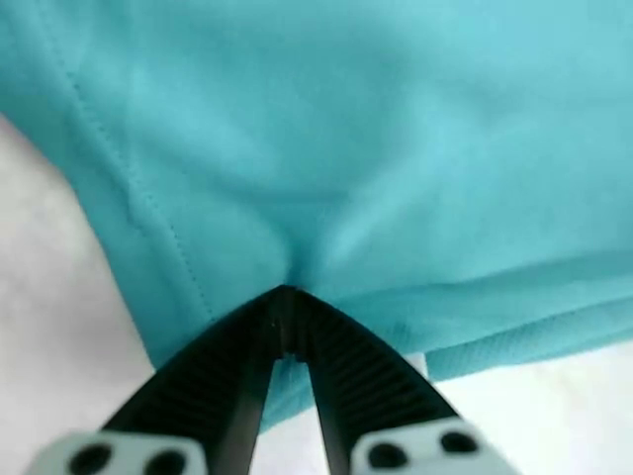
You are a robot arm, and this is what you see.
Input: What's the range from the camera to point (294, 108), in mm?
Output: 110
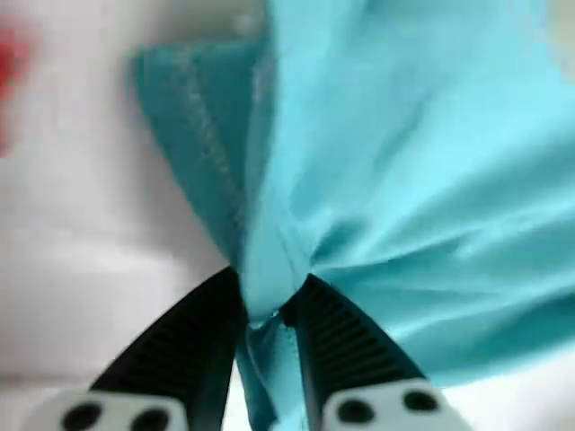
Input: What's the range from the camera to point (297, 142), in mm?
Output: 112
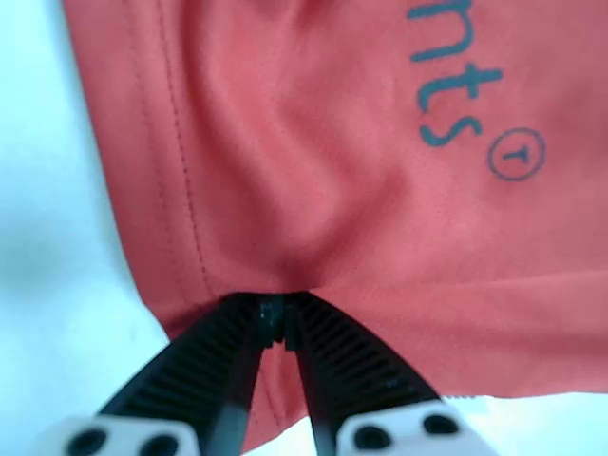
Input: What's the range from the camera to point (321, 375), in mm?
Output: 92
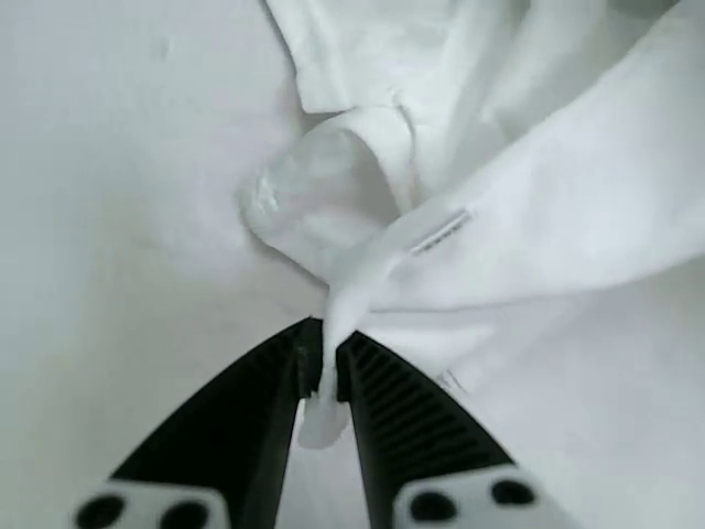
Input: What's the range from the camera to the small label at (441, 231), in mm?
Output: 148
